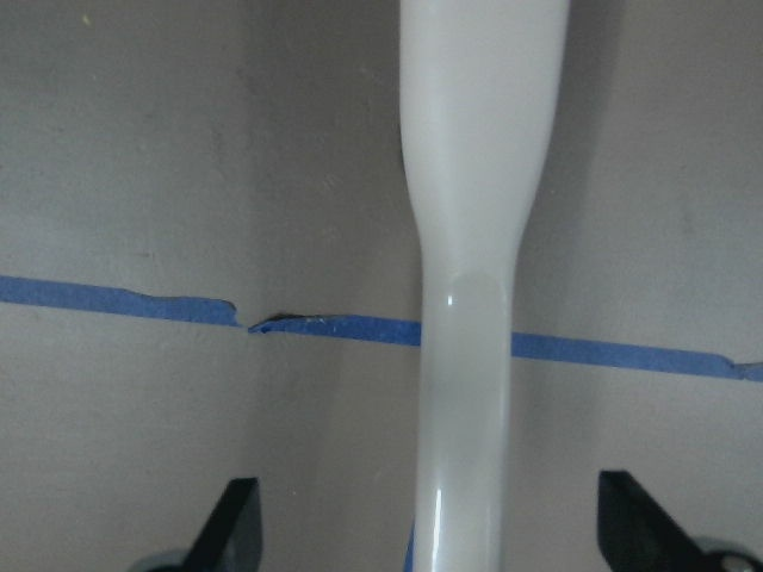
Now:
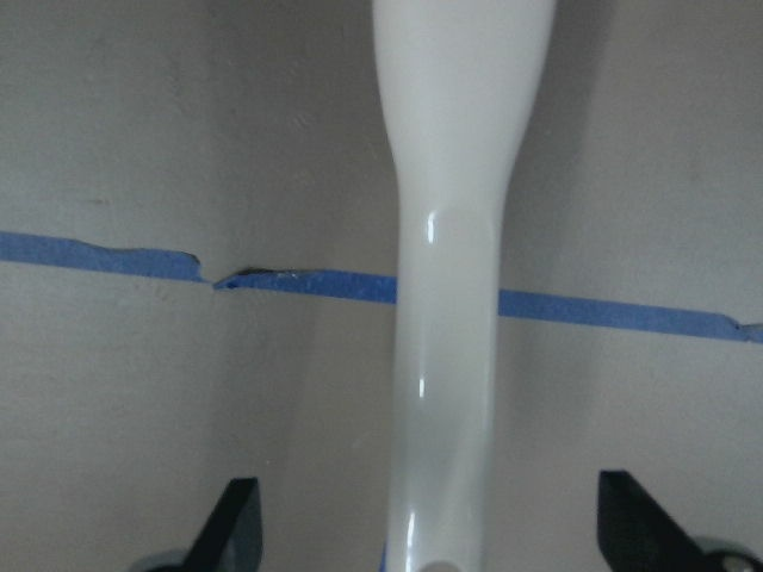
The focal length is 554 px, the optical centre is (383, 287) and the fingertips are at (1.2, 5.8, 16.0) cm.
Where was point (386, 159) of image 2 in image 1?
[408, 218]
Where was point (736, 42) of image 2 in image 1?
[723, 109]
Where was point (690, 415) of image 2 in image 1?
[691, 448]
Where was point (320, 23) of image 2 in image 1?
[348, 97]
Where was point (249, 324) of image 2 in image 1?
[280, 365]
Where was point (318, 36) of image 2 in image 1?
[346, 109]
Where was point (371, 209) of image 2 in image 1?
[392, 260]
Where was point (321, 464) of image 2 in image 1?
[343, 494]
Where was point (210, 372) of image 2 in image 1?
[242, 409]
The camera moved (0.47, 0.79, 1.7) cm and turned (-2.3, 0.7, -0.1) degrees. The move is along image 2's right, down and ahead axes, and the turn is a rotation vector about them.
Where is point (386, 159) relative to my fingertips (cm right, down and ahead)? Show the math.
Same point in image 1: (408, 218)
Lens distortion: small
Corrected for the turn = (408, 218) rotated by (2.3, -0.7, 0.1) degrees = (401, 195)
Shift in y = 195 - 159 = 36 px
Pixels from centre = 195 - 287 = -92 px
Depth = (focal length * move down - pixels from centre * move ahead) / shift = (554 * 0.79 - (-92) * 1.7) / 36 = (437.66 - (-156.4)) / 36 = 594.06 / 36 = 16.5 cm
Right of the camera = (x - centre x) * depth / focal length = (386 - 383) * 16.5 / 554 = 0.1 cm
Down from the camera = (y - centre y) * depth / focal length = (159 - 287) * 16.5 / 554 = -3.8 cm
Offset = (right, down, depth) - fingertips = (0.1, -3.8, 16.5) - (1.2, 5.8, 16.0) = (-1.1, -9.6, 0.5) cm
Between the fingers? no
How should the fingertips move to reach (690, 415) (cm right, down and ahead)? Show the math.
Same point in image 1: (691, 448)
Lens distortion: small
Corrected for the turn = (691, 448) rotated by (2.3, -0.7, 0.1) degrees = (679, 424)
Shift in x = 679 - 690 = -11 px
Pixels from centre = 679 - 383 = 296 px
Depth = (focal length * move right - pixels from centre * move ahead) / shift = (554 * 0.47 - 296 * 1.7) / (-11) = (260.38 - 503.2) / (-11) = -242.82 / (-11) = 22.1 cm
Right of the camera = (x - centre x) * depth / focal length = (690 - 383) * 22.1 / 554 = 12.2 cm
Down from the camera = (y - centre y) * depth / focal length = (415 - 287) * 22.1 / 554 = 5.1 cm
Offset = (right, down, depth) - fingertips = (12.2, 5.1, 22.1) - (1.2, 5.8, 16.0) = (11.0, -0.7, 6.1) cm
Between the fingers? no
